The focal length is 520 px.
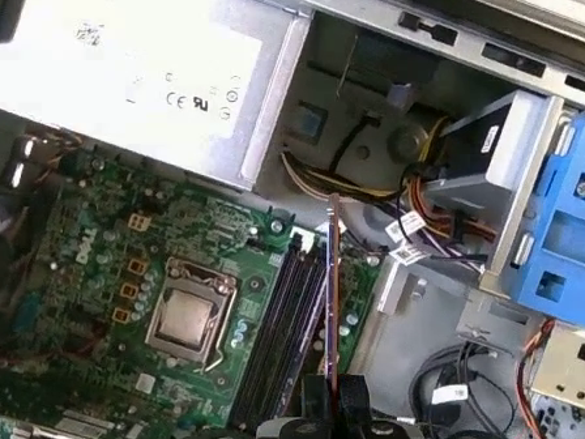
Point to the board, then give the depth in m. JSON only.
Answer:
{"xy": [116, 263], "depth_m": 0.366}

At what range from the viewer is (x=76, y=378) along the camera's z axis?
0.366m

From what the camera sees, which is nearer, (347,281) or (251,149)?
(251,149)

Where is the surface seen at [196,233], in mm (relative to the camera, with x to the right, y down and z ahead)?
(-68, 10, 365)

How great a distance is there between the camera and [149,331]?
36.0 centimetres

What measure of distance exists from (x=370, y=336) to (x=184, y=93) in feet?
0.772

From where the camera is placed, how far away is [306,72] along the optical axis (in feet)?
1.221

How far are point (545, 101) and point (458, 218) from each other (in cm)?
14.4

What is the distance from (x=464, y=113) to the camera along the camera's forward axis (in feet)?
1.041

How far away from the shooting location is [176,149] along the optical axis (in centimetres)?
22.2

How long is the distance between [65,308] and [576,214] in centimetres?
32.6

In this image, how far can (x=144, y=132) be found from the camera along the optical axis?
8.73 inches

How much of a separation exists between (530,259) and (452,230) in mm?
135

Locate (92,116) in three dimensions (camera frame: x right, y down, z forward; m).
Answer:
(-0.085, -0.043, 0.221)

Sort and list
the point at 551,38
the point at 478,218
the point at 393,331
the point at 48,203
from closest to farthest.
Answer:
the point at 551,38
the point at 48,203
the point at 478,218
the point at 393,331

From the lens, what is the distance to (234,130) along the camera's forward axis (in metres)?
0.222

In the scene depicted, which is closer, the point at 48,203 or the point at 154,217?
the point at 48,203

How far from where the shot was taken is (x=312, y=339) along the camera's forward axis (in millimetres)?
357
